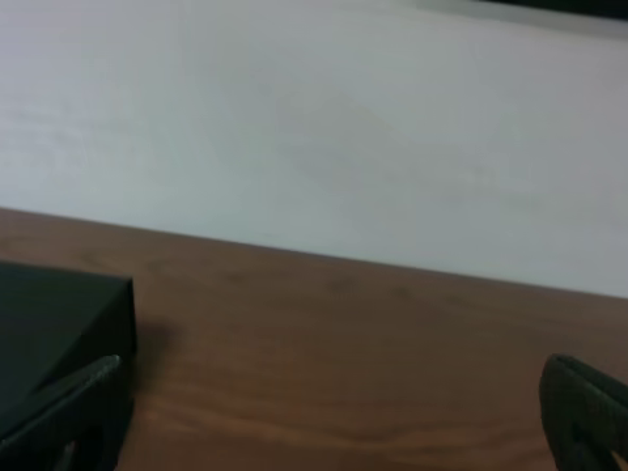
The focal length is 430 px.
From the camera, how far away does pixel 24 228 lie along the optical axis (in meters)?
0.622

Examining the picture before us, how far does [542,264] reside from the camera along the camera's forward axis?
64.4cm

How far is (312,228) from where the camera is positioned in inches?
26.03

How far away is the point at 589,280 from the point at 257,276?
512 mm

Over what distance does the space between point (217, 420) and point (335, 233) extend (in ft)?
1.190

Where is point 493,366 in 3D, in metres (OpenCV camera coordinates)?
(0.197, 0.144, 0.457)

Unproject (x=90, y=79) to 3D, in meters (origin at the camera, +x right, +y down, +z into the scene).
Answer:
(-0.321, -0.225, 0.617)

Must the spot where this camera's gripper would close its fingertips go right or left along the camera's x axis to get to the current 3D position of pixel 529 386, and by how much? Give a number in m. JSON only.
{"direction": "right", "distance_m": 0.222}

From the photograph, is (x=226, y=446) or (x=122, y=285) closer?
(x=226, y=446)

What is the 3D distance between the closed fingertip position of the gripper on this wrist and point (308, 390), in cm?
32.0

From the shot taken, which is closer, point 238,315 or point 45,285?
point 45,285

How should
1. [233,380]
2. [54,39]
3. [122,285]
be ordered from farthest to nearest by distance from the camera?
[54,39] > [233,380] > [122,285]

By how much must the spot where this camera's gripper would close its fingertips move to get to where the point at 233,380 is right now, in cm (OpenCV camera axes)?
(-7.7, 10.0, 30.2)

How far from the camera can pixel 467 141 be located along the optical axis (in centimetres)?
59.2

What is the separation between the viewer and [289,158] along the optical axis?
2.056 feet

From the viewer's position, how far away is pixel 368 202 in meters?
0.637

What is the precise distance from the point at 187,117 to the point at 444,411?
509 mm

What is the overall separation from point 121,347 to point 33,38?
500 millimetres

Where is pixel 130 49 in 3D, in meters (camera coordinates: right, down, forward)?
(-0.256, -0.261, 0.597)

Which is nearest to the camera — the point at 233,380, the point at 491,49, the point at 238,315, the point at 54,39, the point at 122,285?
the point at 122,285

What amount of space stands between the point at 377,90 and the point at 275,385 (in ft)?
1.330

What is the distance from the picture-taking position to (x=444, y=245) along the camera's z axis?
2.127 ft

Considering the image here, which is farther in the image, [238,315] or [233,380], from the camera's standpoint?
[238,315]

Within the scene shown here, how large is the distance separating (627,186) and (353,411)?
1.701ft

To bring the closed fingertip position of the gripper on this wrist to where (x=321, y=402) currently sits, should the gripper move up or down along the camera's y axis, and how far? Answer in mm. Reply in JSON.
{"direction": "down", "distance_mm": 116}

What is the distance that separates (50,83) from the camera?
0.624 meters

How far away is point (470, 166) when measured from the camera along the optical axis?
1.981 feet
